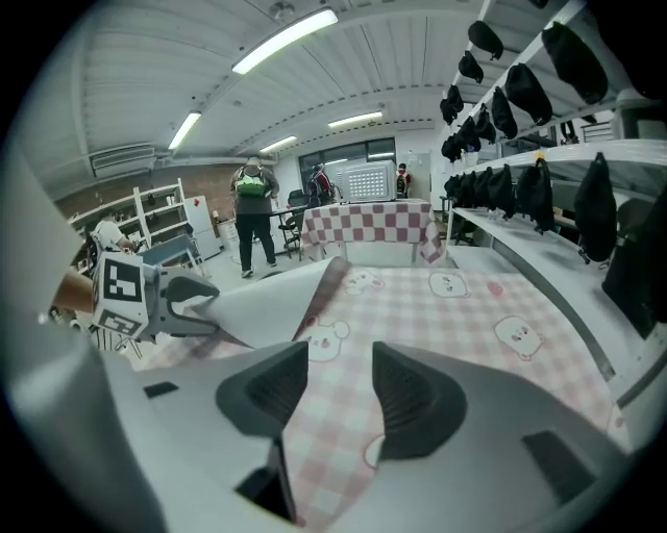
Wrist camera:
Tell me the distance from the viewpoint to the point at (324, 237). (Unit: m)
1.110 metres.

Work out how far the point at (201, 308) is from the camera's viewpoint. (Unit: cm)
22.2 centimetres.

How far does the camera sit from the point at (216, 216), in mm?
3622 millimetres.

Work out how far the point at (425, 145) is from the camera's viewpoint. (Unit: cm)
348.9 centimetres.

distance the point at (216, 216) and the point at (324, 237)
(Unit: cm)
431.9 centimetres.

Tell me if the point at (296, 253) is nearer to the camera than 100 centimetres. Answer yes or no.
No.

